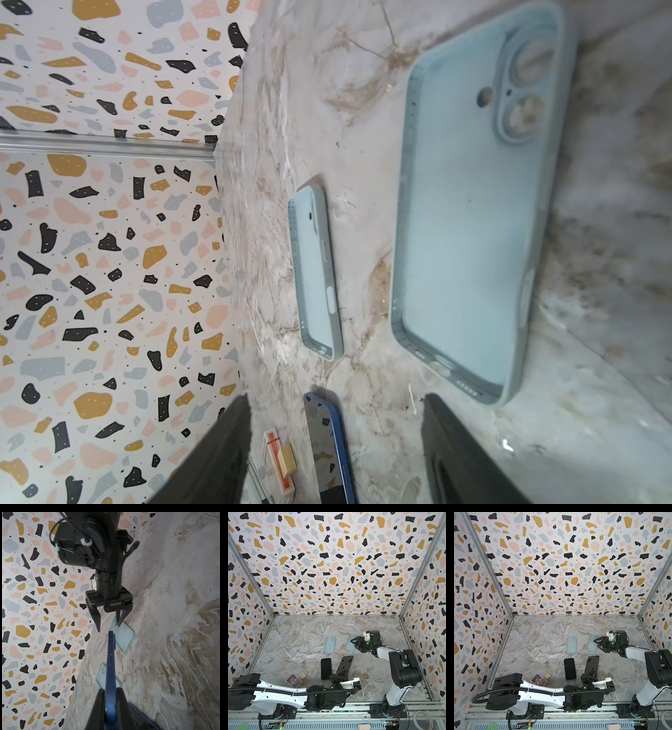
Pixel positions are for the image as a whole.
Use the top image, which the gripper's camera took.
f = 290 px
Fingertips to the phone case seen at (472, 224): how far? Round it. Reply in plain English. The distance separating the phone case seen at (472, 224) from the fingertips is 10 cm.
